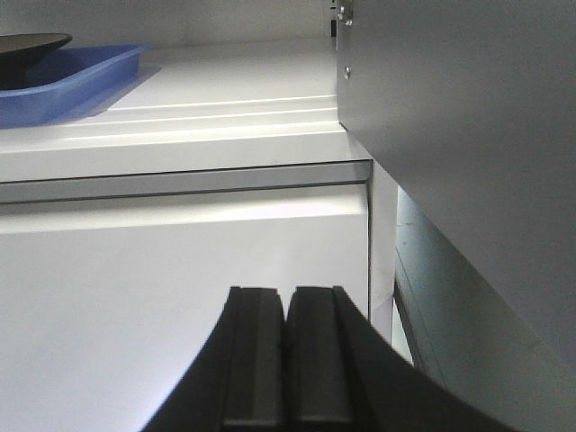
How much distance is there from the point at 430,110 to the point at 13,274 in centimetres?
36.5

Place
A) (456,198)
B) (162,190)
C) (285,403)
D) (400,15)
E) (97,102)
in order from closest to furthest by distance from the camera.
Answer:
(285,403) → (456,198) → (400,15) → (162,190) → (97,102)

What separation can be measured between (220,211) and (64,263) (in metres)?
0.14

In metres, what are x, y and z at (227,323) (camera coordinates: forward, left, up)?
(0.094, 0.013, -0.026)

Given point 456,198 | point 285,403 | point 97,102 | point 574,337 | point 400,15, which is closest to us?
point 285,403

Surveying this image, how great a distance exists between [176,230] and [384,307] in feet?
0.63

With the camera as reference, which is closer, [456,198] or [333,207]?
[456,198]

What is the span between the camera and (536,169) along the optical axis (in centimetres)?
12.1

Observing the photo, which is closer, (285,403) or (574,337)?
(285,403)

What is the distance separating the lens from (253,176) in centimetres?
34.1

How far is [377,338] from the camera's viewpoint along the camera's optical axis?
0.08 metres

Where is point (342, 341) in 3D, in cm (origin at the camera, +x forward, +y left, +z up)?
(8.7, -1.1, -2.7)

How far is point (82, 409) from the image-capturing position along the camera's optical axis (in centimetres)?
45.5

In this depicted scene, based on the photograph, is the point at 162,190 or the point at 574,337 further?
the point at 162,190

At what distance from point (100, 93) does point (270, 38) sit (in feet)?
1.17

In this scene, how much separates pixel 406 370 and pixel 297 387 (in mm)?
19

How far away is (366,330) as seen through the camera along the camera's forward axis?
3.44 inches

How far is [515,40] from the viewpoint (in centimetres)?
12.2

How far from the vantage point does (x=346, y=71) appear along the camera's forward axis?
0.969 feet

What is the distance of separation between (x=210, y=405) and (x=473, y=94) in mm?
124

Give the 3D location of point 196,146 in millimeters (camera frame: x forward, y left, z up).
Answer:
(324, 66, 40)

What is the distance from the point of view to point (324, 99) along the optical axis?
38.2 centimetres

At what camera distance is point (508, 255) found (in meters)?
0.14
